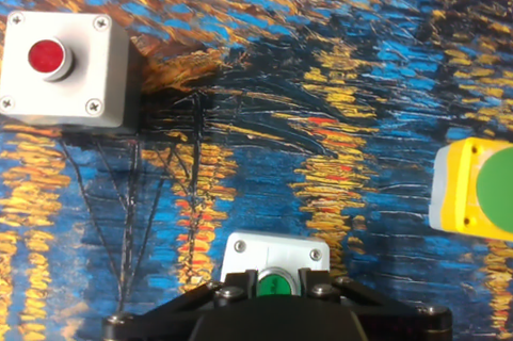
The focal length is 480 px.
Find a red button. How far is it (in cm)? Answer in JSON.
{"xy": [46, 52], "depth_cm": 32.4}
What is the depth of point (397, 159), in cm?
41.3
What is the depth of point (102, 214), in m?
0.404
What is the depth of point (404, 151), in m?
0.414
